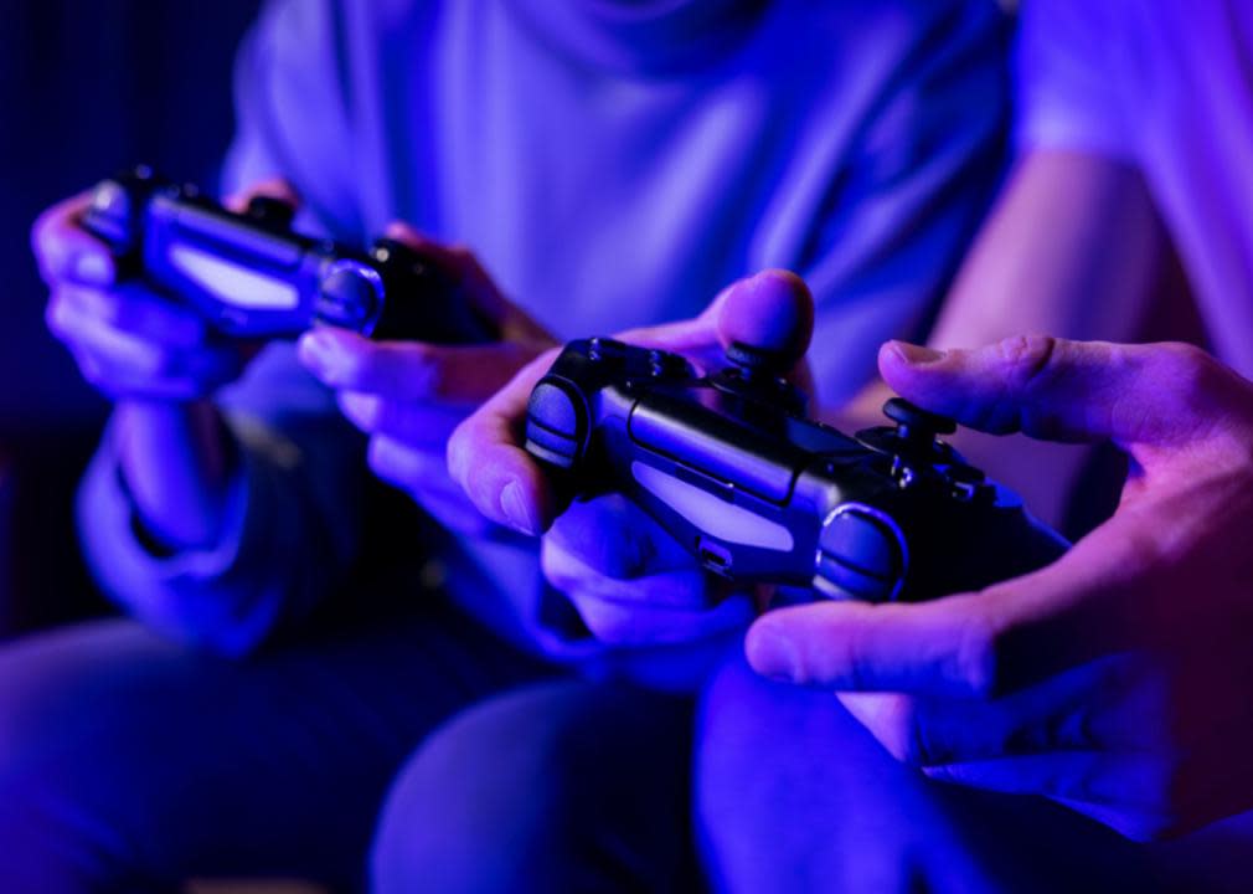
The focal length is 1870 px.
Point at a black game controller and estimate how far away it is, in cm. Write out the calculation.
Pixel: (778, 478)
Edge pixels: (530, 399), (1056, 556)
Size in the image = √((1056 - 530)² + (556 - 399)²) = 549 px
True size ≈ 15.5 cm
Depth = focal length · true size / size in the image = 1870 · 15.5 / 549 = 52.8 cm
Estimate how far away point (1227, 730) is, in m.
0.536
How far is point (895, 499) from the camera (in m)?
0.499
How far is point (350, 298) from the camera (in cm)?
66.1
